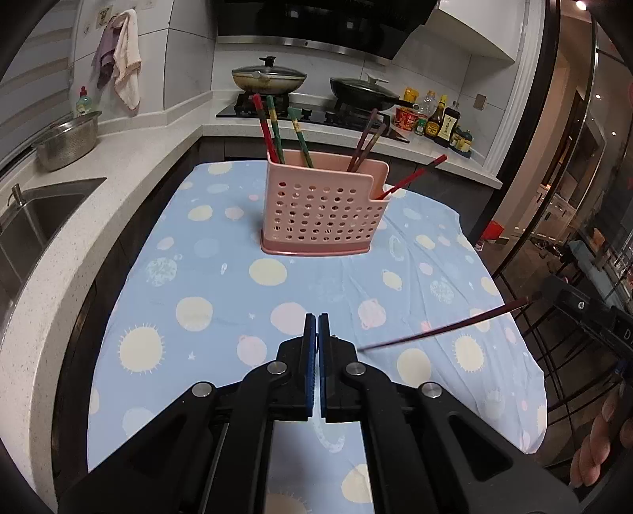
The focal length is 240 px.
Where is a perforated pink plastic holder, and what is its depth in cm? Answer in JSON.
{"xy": [319, 211], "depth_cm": 32.8}
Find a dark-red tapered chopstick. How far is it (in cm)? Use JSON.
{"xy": [440, 159], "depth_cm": 29.5}
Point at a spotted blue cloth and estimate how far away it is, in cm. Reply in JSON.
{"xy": [205, 306], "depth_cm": 27.9}
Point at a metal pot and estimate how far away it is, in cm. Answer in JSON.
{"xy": [269, 79], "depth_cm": 71.7}
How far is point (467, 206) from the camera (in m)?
1.01
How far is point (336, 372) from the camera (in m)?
0.08
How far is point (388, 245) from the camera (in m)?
0.44
